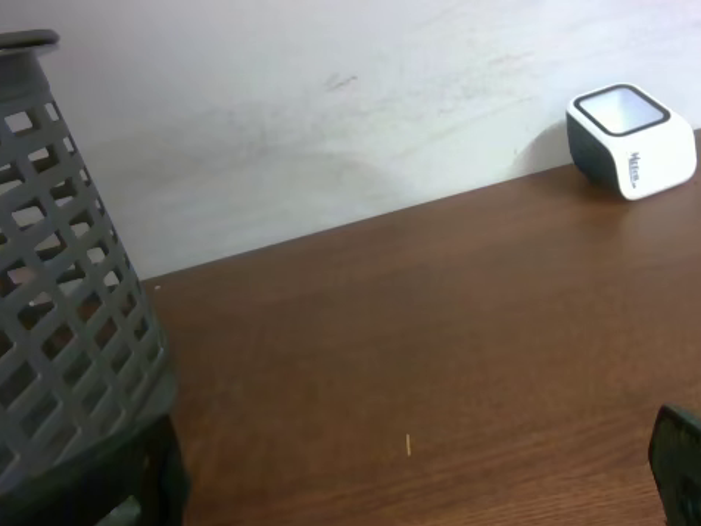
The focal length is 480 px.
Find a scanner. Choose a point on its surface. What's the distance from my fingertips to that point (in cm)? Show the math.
Where the fingertips would meet: pixel (414, 435), depth ≈ 9.5 cm
Scanner: pixel (631, 140), depth ≈ 47.1 cm
Ahead = object depth − fingertip depth = 47.1 − 9.5 = 37.6 cm
Right of the fingertips ≈ 21.1 cm
Down from the fingertips ≈ -15.8 cm
Straight-line distance = √(ahead² + right² + down²) = √(37.6² + 21.1² + (-15.8)²) = 45.9 cm
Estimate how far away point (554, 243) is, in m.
0.462
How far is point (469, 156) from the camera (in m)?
0.609
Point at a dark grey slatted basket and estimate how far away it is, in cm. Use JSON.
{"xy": [34, 252], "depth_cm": 27.8}
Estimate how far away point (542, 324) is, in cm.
36.7
